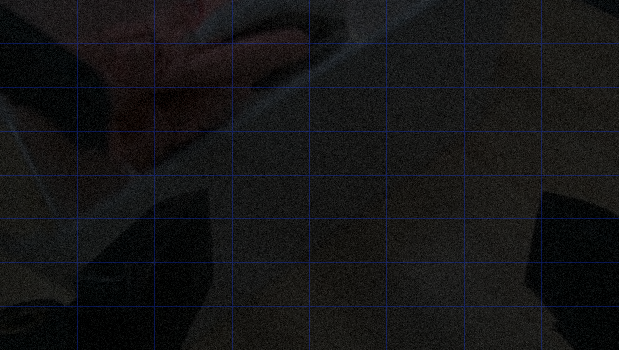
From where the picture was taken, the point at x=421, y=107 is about 26.6 cm away.
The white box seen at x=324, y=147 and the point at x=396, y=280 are 10.8 cm apart.
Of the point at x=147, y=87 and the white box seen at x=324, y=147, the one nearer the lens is the white box seen at x=324, y=147.
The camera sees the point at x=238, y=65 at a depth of 29.0 cm.
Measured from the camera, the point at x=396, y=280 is 27.9 cm away.
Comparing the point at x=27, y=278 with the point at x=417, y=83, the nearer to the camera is the point at x=417, y=83.
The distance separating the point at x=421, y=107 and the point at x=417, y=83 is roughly 2.4 cm.
